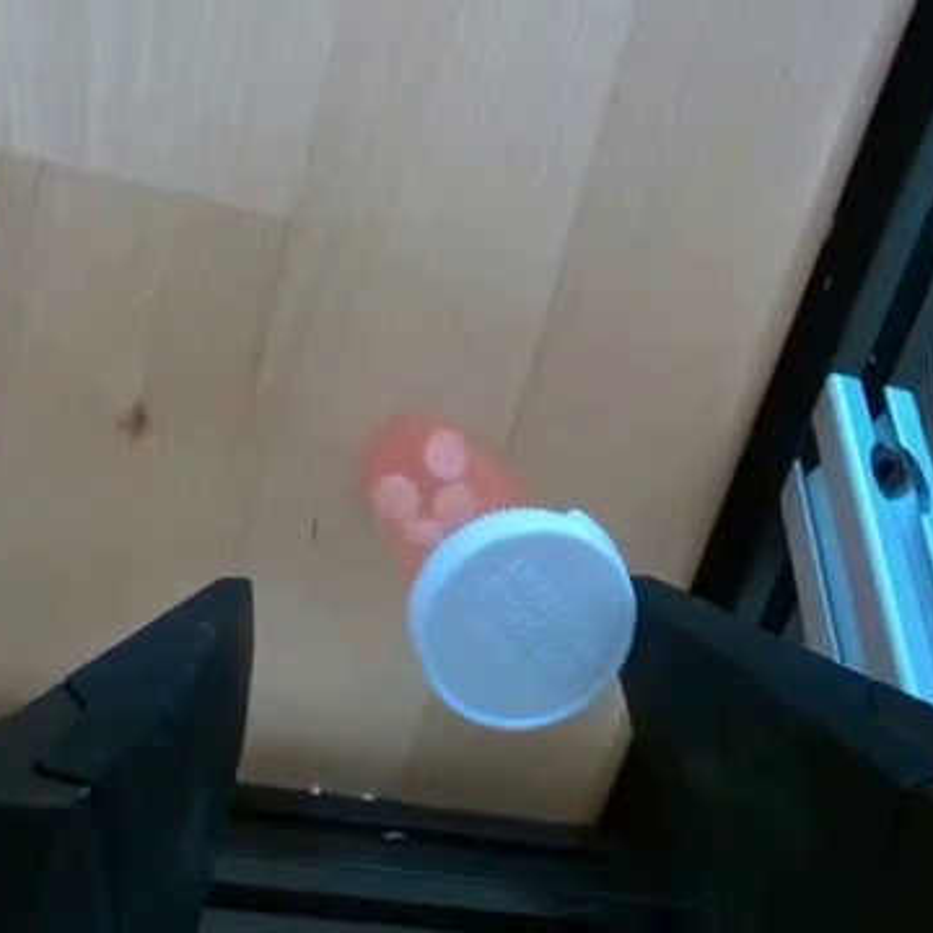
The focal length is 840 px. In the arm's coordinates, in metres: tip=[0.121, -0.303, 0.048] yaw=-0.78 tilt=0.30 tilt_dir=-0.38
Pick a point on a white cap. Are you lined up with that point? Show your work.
White cap: pixel (519, 615)
Going straight down, the gripper lands at: (423, 619)
Error right in the picture ≈ 0.004 m
Error up in the picture ≈ 0.008 m
Picture right, in the arm's axes = (cos(yaw), sin(yaw)) = (cos(-0.78), sin(-0.78)) = (0.711, -0.703)
Picture up, in the arm's axes = (-sin(yaw), cos(yaw)) = (0.703, 0.711)
Move = error right * picture right + error up * picture up = 0.004 * (0.711, -0.703) + 0.008 * (0.703, 0.711) = (0.008, 0.003) m
Target = tip + move = (0.121, -0.303) + (0.008, 0.003) = (0.129, -0.300) m
Distance to move = sqrt(0.008^2 + 0.003^2) = 0.009 m
Lined up (within 0.02 m)? 0.009 < 0.02, so yes
